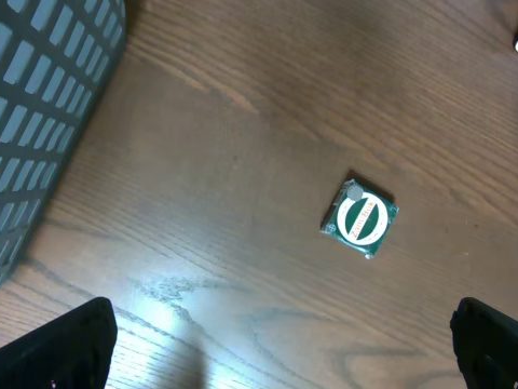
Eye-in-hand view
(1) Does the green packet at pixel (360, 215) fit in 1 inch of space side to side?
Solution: no
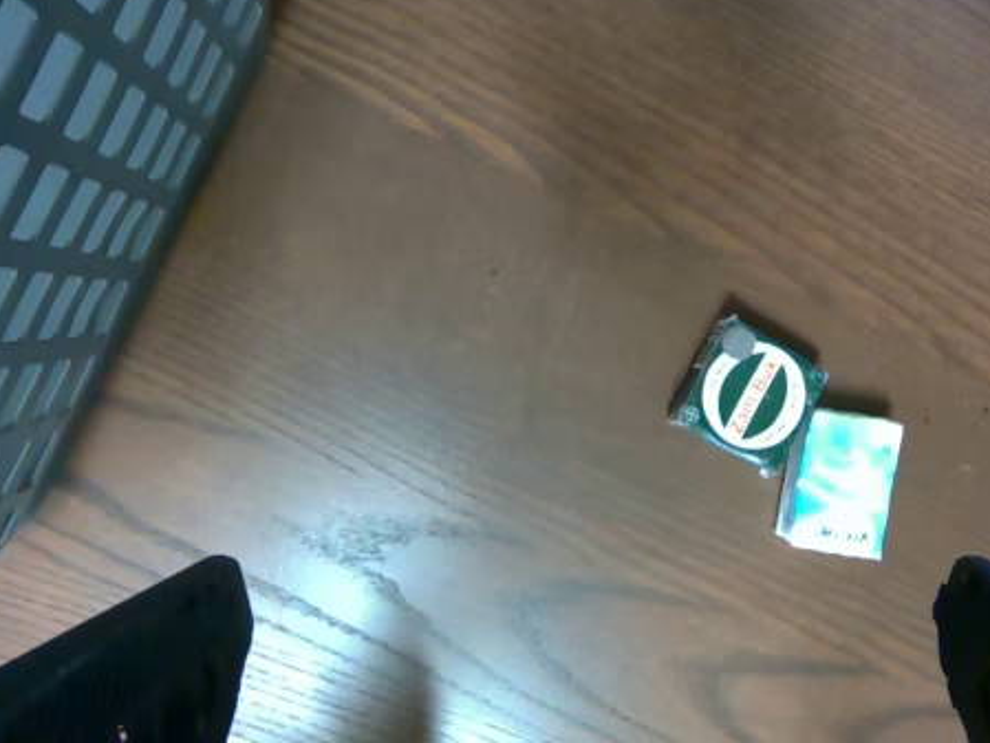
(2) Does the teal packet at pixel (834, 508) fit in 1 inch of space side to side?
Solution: no
